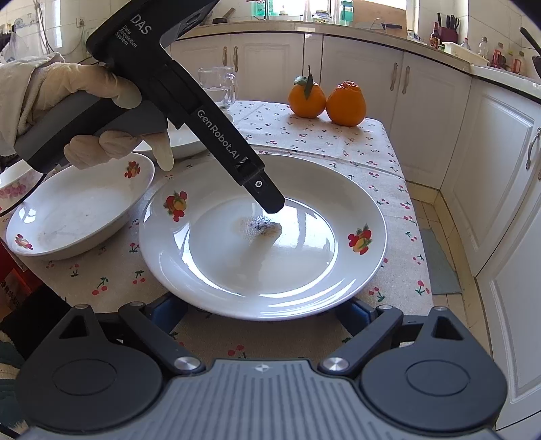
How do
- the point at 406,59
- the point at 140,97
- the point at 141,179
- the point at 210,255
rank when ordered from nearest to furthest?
the point at 140,97
the point at 210,255
the point at 141,179
the point at 406,59

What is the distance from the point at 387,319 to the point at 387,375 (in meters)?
0.035

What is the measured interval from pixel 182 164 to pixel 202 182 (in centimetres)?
11.5

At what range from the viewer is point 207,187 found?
0.209m

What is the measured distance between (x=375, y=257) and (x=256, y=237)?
85 millimetres

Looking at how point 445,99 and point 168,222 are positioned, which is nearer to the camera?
point 168,222

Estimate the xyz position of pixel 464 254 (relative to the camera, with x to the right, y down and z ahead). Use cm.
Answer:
(84.0, 9.1, 79.7)

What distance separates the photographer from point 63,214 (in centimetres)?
21.7

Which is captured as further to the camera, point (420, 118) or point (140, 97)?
point (420, 118)

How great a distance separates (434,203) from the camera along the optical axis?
3.851ft

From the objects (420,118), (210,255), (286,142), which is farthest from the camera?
(420,118)

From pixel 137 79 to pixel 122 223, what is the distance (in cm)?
11.8

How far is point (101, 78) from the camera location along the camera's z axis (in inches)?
4.01

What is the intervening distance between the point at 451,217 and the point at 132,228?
127.4cm

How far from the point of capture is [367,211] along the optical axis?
186 mm

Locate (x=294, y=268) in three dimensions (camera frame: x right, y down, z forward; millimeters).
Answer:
(21, 24, 162)

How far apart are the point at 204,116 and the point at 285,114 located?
409 mm

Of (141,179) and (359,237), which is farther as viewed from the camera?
(141,179)

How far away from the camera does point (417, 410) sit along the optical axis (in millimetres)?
34

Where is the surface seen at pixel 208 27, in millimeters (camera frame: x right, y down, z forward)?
(-268, -1024, 929)

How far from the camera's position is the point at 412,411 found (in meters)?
0.034

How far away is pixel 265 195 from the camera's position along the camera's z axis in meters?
0.167

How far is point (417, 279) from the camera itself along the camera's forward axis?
16.9cm
